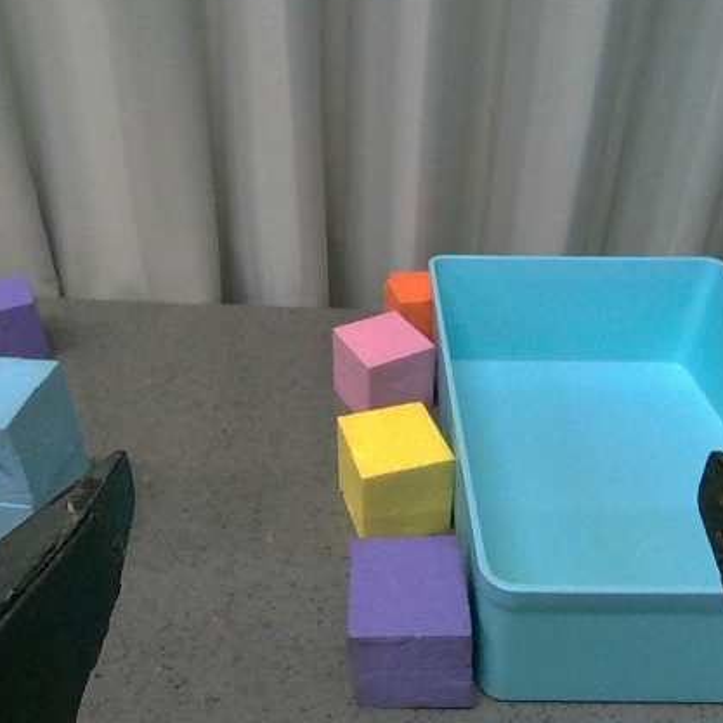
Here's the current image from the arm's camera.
Please report the left/right offset of the purple cube at (408, 592) from the gripper.
Answer:
right: 0.022 m
Camera distance of the purple cube at (408, 592)?
Answer:
~0.334 m
If I want the jaws centered on the purple cube at (408, 592) vertically in the wrist view, how far up or down do I go?
Answer:
down: 0.214 m
